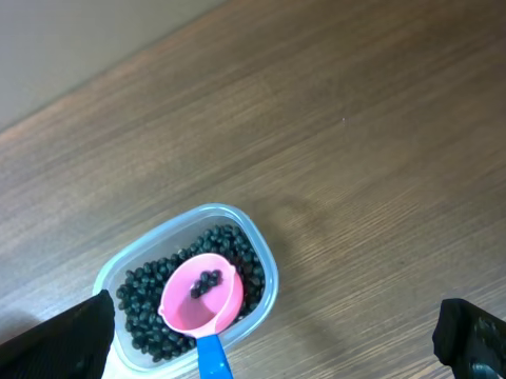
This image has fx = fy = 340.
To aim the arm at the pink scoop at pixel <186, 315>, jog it 0.09 metres left and 0.17 metres down.
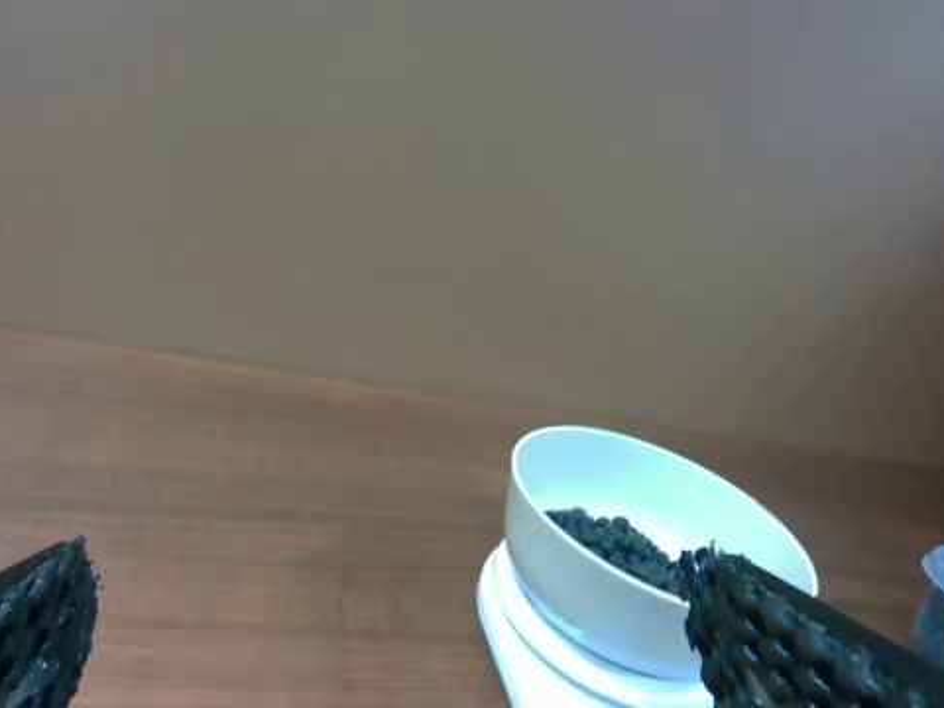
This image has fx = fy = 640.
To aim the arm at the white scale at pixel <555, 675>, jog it 0.08 metres right and 0.22 metres down.
